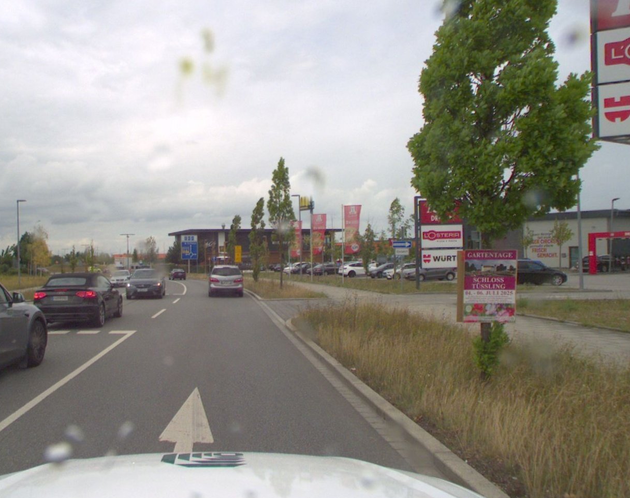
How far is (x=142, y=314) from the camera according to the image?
1529 cm

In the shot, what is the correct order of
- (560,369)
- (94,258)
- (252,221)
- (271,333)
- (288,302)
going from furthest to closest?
1. (94,258)
2. (252,221)
3. (288,302)
4. (271,333)
5. (560,369)

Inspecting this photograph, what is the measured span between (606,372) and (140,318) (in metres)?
11.5

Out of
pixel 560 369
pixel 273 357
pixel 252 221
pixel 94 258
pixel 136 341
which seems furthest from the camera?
pixel 94 258

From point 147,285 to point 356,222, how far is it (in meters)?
24.1

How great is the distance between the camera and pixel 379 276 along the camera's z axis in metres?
53.1

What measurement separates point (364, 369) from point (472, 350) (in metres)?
1.29

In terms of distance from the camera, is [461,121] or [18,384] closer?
[18,384]

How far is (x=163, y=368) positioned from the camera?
23.3 feet

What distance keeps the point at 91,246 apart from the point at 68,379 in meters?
60.5

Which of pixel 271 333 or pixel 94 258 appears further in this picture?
pixel 94 258

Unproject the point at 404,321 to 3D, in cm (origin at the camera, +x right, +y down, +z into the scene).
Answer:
(173, 153, 1135)

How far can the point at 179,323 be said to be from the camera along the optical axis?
13.0 meters

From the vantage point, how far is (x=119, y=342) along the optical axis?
9.42 meters

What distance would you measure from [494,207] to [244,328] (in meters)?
7.46

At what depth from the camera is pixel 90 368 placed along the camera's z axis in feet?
22.7

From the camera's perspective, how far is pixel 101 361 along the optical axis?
7567 mm

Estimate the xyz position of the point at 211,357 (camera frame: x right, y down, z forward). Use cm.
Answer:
(-176, 180, 817)

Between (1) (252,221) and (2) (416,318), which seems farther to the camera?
(1) (252,221)

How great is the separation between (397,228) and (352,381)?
2884 centimetres

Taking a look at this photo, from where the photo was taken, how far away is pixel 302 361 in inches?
322

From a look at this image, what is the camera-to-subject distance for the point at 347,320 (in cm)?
1118

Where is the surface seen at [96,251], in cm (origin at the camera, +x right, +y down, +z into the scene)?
(-2887, 28, 6135)
